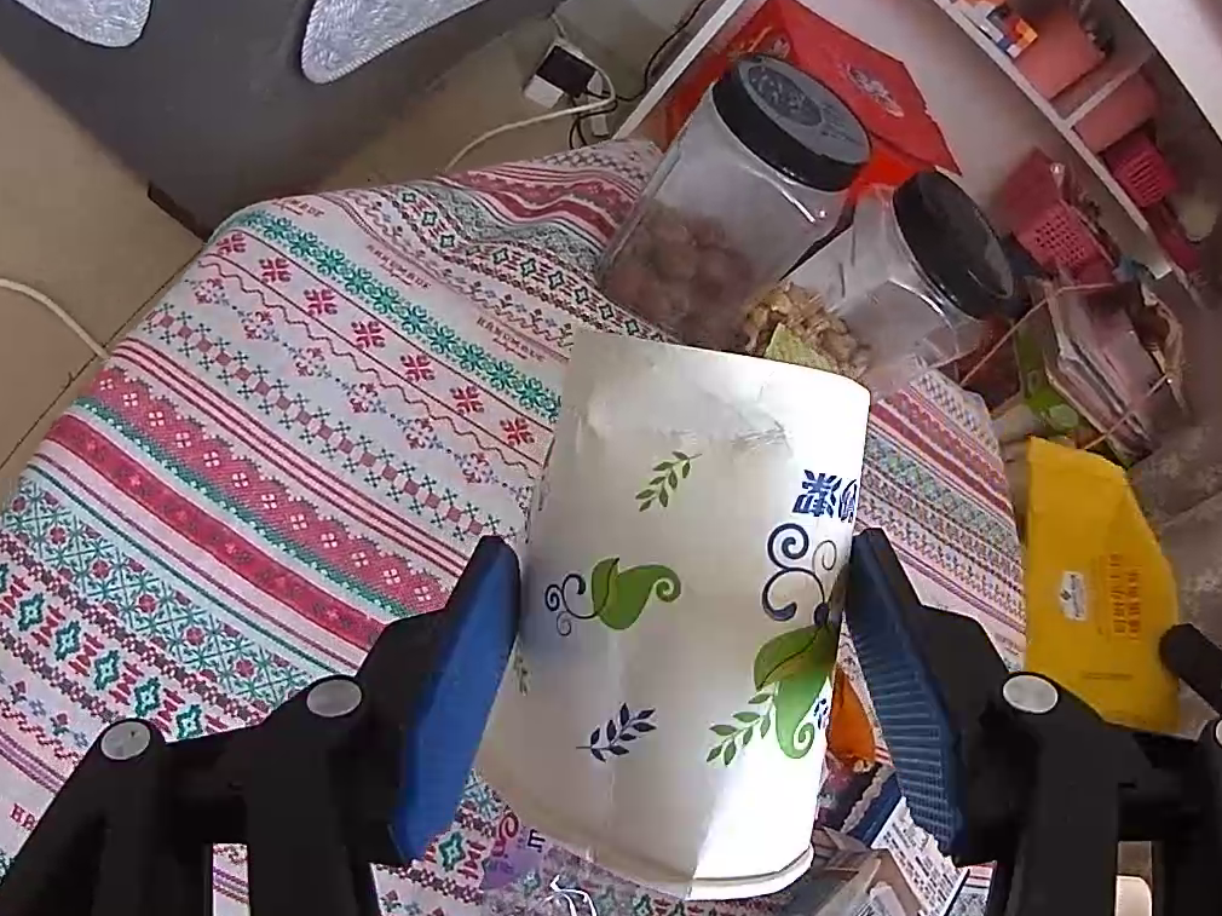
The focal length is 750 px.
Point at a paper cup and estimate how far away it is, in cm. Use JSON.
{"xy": [667, 690], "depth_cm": 9.5}
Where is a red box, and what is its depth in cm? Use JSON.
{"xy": [780, 29], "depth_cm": 92.6}
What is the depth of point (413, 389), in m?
0.33
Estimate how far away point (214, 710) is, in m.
0.20
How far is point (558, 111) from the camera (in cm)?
95.8
